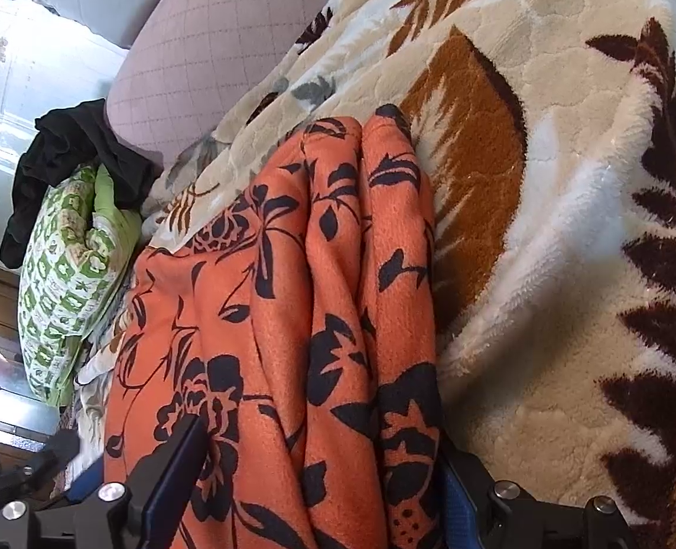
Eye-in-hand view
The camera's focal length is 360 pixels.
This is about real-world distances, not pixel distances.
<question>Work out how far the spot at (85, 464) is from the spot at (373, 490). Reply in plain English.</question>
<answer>Straight-line distance, the spot at (85, 464) to the spot at (373, 490): 56.7 cm.</answer>
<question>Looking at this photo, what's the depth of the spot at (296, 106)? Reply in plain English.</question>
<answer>Along the camera's viewing axis, the spot at (296, 106) is 26.7 cm out.</answer>
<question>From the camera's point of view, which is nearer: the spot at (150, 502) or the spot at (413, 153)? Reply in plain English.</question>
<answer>For the spot at (150, 502) versus the spot at (413, 153), closer to the camera is the spot at (150, 502).</answer>
